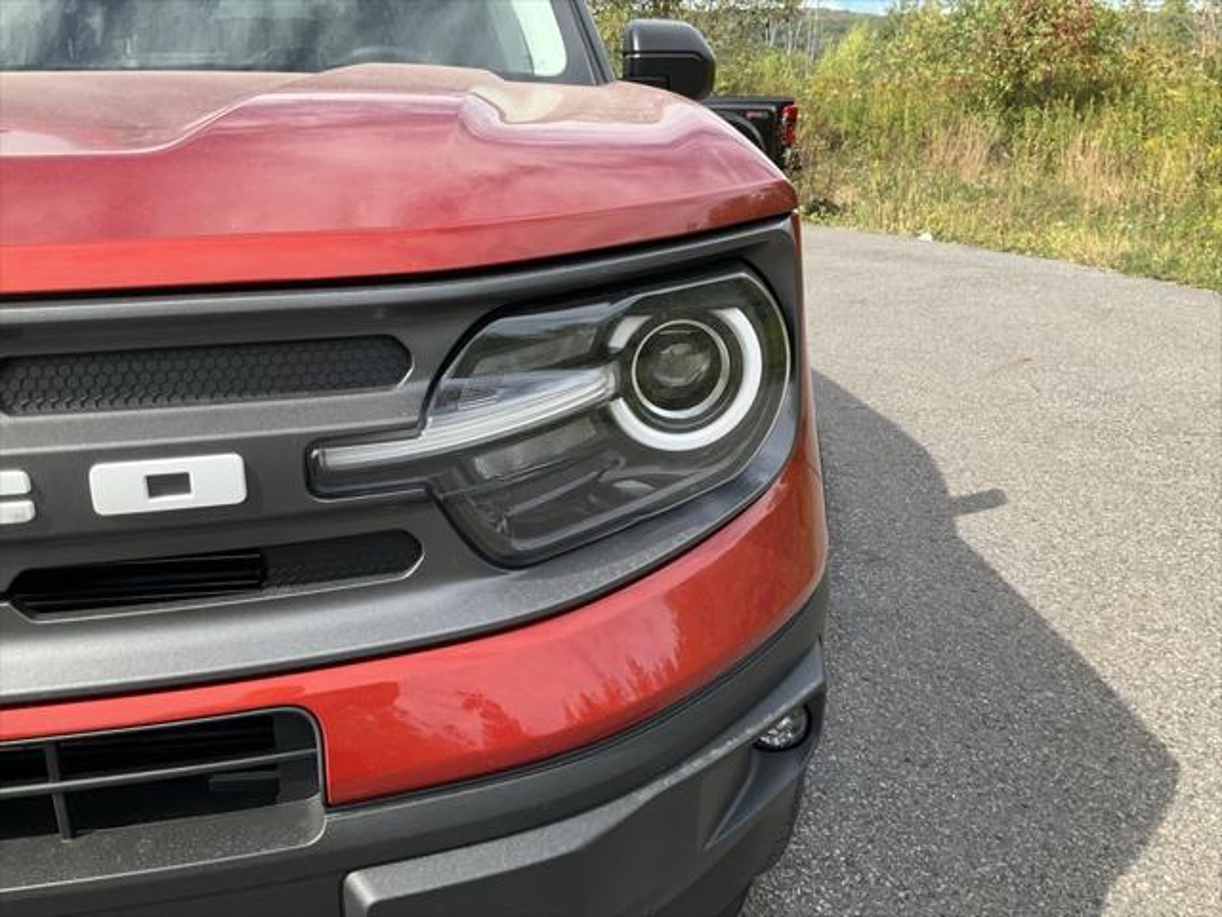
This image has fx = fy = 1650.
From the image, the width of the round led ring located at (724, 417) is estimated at 0.5 feet.
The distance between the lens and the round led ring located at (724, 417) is 6.0 feet.
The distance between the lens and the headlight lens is 5.8 feet.
